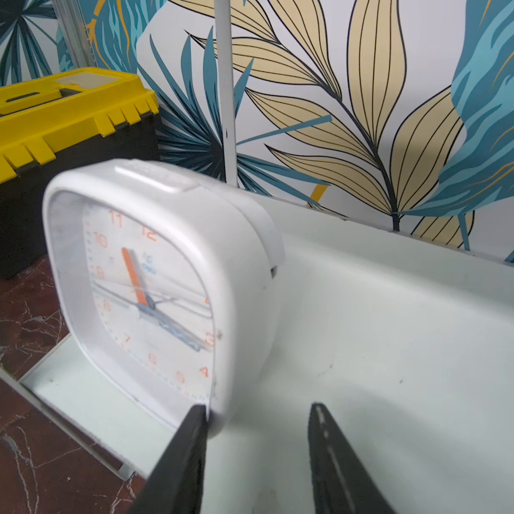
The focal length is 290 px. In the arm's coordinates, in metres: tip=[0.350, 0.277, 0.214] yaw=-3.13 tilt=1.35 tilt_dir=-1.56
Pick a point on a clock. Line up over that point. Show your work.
Clock: at (198, 227)
Spot straight below the gripper: (256, 458)
Error right in the image ≈ -0.016 m
Error up in the image ≈ 0.022 m
Image right, in the arm's axes = (cos(yaw), sin(yaw)) = (cos(-3.13), sin(-3.13)) = (-1.000, -0.012)
Image up, in the arm's axes = (-sin(yaw), cos(yaw)) = (0.012, -1.000)
Move = error right × image right + error up × image up = -0.016 × (-1.000, -0.012) + 0.022 × (0.012, -1.000) = (0.016, -0.022) m
Target = tip + move = (0.350, 0.277) + (0.016, -0.022) = (0.366, 0.255) m
Distance to move = √(0.016² + (-0.022)²) = 0.027 m
Lined up before moving (within 0.02 m)? 0.027 ≥ 0.02, so no
